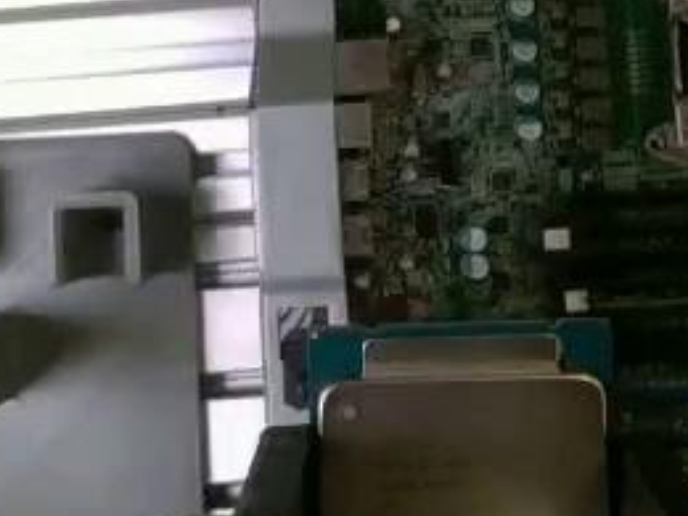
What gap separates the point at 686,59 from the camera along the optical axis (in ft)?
1.141

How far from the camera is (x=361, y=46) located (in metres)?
0.325

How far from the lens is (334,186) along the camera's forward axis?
0.664ft

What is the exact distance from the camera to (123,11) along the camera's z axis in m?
0.365

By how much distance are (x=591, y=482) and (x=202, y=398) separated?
25.0 centimetres

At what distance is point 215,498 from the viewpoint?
1.236ft

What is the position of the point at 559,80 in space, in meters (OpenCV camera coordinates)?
(0.074, -0.061, 0.351)

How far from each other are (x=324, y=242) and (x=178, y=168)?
174 millimetres

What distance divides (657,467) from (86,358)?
0.896ft

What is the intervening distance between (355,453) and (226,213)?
0.235 meters

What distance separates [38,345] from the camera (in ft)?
1.220

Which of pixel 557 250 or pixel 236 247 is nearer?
pixel 557 250

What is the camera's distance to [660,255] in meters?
0.349

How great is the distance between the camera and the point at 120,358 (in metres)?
0.371

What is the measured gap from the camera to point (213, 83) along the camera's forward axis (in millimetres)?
367

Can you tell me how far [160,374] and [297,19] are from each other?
18.7cm

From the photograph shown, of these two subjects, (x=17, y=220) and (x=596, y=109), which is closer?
(x=596, y=109)

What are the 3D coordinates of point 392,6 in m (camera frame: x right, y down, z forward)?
(0.017, -0.087, 0.353)

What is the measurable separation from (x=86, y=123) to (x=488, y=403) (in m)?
0.263

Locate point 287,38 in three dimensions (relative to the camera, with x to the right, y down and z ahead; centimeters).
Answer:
(-1.2, -4.6, 21.5)

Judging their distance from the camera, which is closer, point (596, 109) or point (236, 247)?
point (596, 109)
